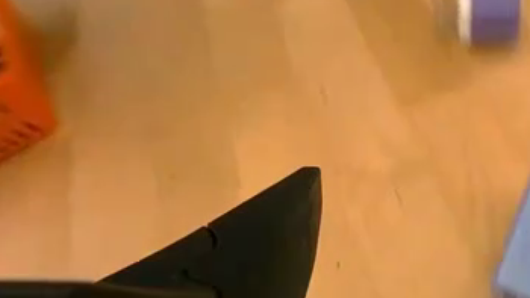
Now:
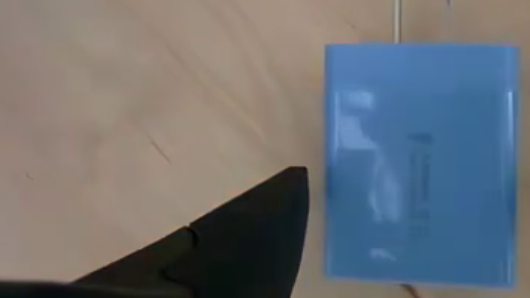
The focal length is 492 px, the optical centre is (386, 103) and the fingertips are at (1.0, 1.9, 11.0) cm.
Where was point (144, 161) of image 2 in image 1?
[386, 198]
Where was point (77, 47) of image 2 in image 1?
[377, 128]
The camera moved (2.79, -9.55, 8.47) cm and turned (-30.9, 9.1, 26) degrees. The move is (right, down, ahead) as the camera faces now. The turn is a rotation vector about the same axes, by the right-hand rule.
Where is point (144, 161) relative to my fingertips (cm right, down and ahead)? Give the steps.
Match in image 1: (386, 198)
Lens distortion: small
Without the rotation = (386, 198) rotated by (30.9, -9.1, -26) degrees = (288, -58)
Parallax in y = -58 - 161 = -219 px
Pixels from centre = -58 - 103 = -161 px
Depth = (focal length * move down - pixels from centre * move ahead) / parallax = (492 * (-9.55) - (-161) * 8.47) / (-219) = (-4698.6 - (-1363.67)) / (-219) = -3334.93 / (-219) = 15.2 cm
Right of the camera = (x - centre x) * depth / focal length = (144 - 386) * 15.2 / 492 = -7.5 cm
Down from the camera = (y - centre y) * depth / focal length = (161 - 103) * 15.2 / 492 = 1.8 cm
Offset = (right, down, depth) - fingertips = (-7.5, 1.8, 15.2) - (1.0, 1.9, 11.0) = (-8.5, -0.1, 4.2) cm
Would the fingertips close on that exact spot? no
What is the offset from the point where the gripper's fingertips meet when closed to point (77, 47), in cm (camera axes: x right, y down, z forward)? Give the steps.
Match in image 1: (377, 128)
Lens distortion: small
Without the rotation = (377, 128) rotated by (30.9, -9.1, -26) degrees = (240, -129)
Parallax in y = -129 - 47 = -176 px
Pixels from centre = -129 - 103 = -232 px
Depth = (focal length * move down - pixels from centre * move ahead) / parallax = (492 * (-9.55) - (-232) * 8.47) / (-176) = (-4698.6 - (-1965.04)) / (-176) = -2733.56 / (-176) = 15.5 cm
Right of the camera = (x - centre x) * depth / focal length = (77 - 386) * 15.5 / 492 = -9.7 cm
Down from the camera = (y - centre y) * depth / focal length = (47 - 103) * 15.5 / 492 = -1.8 cm
Offset = (right, down, depth) - fingertips = (-9.7, -1.8, 15.5) - (1.0, 1.9, 11.0) = (-10.7, -3.7, 4.5) cm
Would the fingertips close on that exact spot? no
